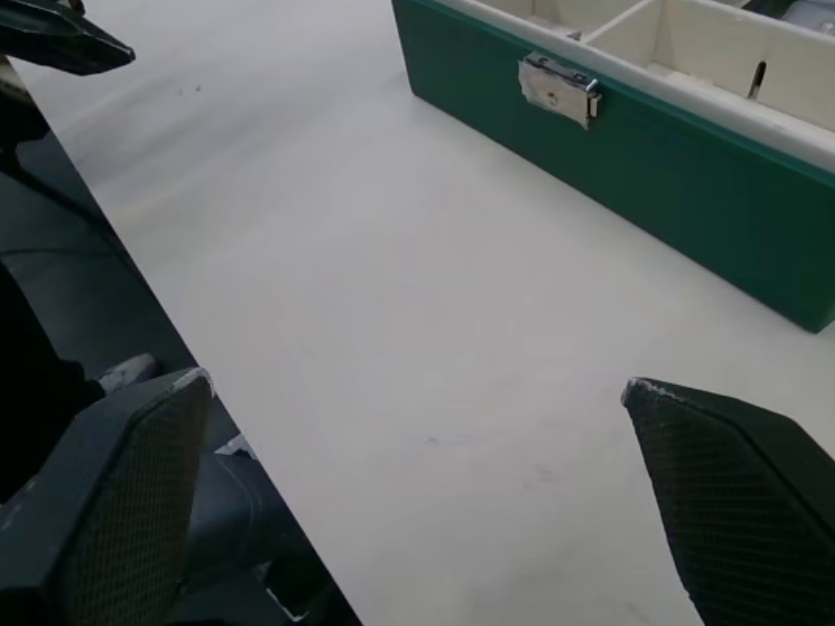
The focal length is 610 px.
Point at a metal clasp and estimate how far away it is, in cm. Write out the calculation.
Position in the image: (555, 87)
Edge pixels: (548, 109), (568, 67)
Span in pixels = sqrt((568 - 548)^2 + (109 - 67)^2) = 47 px
True span ≈ 1.6 cm
Distance from the camera = focal length * true span / span in pixels = 610 * 1.6 / 47 = 20.8 cm
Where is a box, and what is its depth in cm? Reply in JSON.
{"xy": [711, 119], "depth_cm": 18.7}
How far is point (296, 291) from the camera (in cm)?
26.7
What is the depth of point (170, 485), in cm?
8.3
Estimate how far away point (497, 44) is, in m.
0.246
